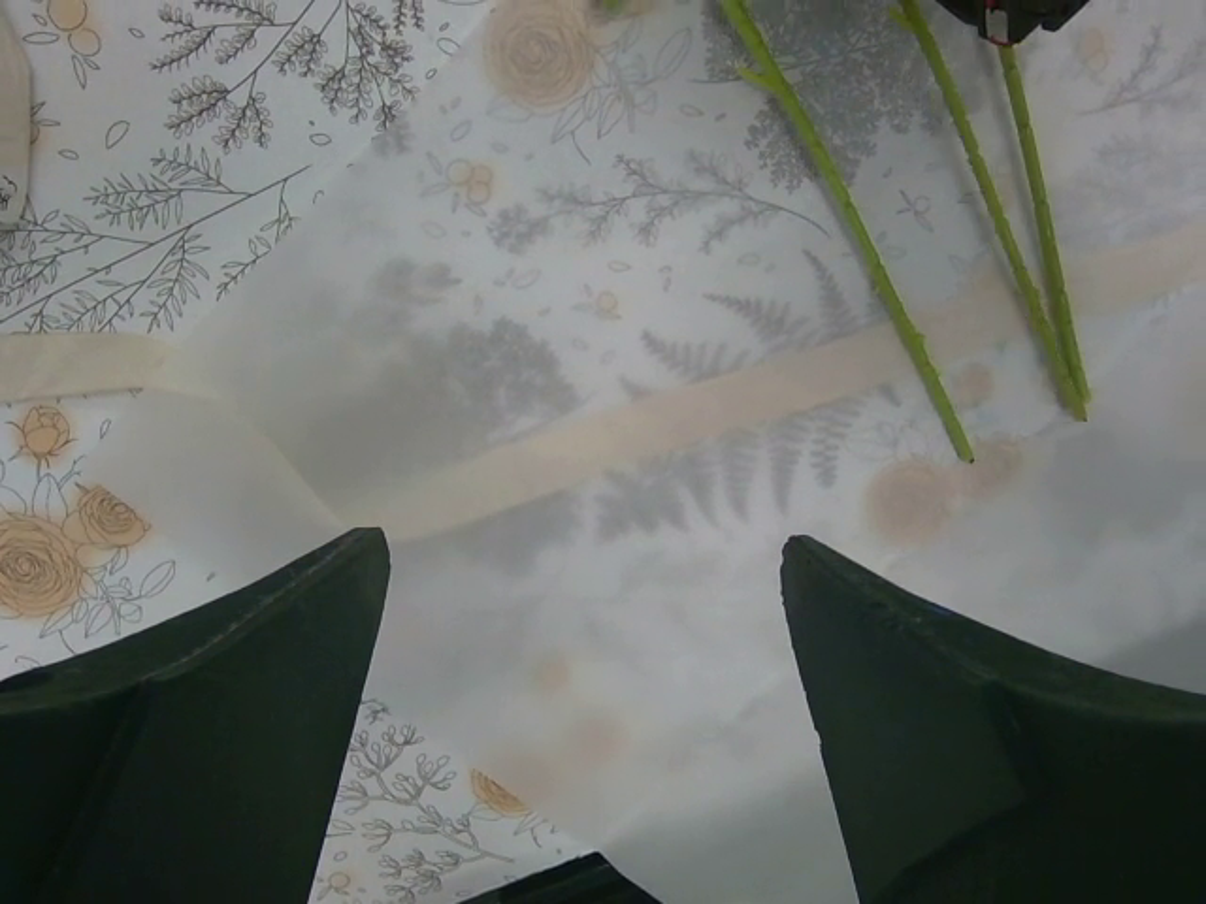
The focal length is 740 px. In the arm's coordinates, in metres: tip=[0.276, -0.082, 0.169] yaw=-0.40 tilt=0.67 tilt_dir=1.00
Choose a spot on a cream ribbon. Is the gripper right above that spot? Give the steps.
Cream ribbon: pixel (1112, 281)
Where the gripper would land: (535, 421)
Error right in the image ≈ 0.242 m
Error up in the image ≈ 0.057 m
Image right, in the arm's axes = (cos(yaw), sin(yaw)) = (cos(-0.40), sin(-0.40)) = (0.921, -0.389)
Image up, in the arm's axes = (-sin(yaw), cos(yaw)) = (0.389, 0.921)
Move = error right × image right + error up × image up = 0.242 × (0.921, -0.389) + 0.057 × (0.389, 0.921) = (0.245, -0.042) m
Target = tip + move = (0.276, -0.082) + (0.245, -0.042) = (0.521, -0.124) m
Length of the move = √(0.245² + (-0.042)²) = 0.249 m
Lined up (within 0.02 m)? 0.249 ≥ 0.02, so no
